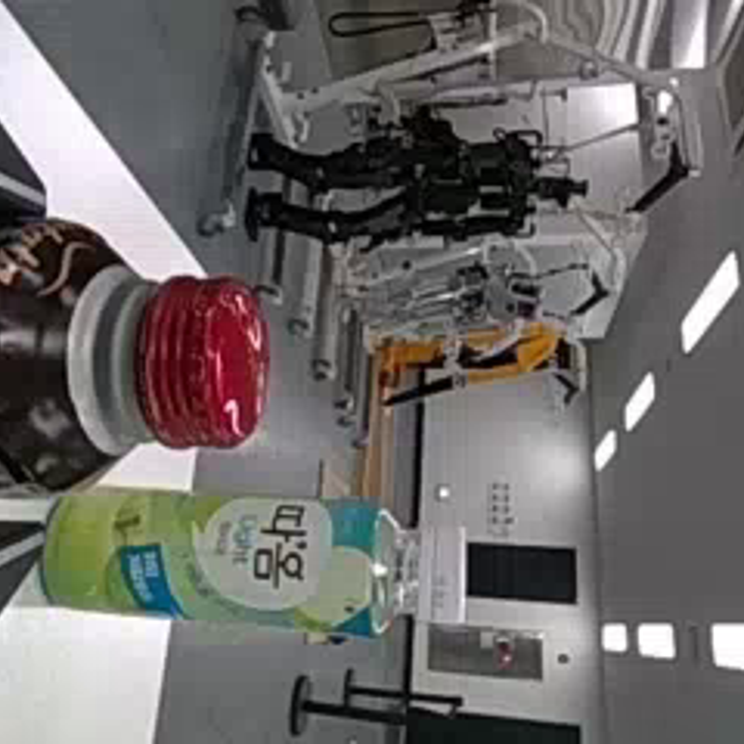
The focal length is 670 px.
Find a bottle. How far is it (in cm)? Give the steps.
Pixel: (302, 565)
Edge pixels: (248, 622), (259, 496)
Span in pixels = √((259 - 248)² + (622 - 496)²) = 126 px
Real span ≈ 5.1 cm
Distance = focal length · real span / span in pixels = 670 · 5.1 / 126 = 27.1 cm
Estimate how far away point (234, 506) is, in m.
0.281
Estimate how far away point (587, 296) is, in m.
3.632
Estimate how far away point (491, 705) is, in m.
7.839
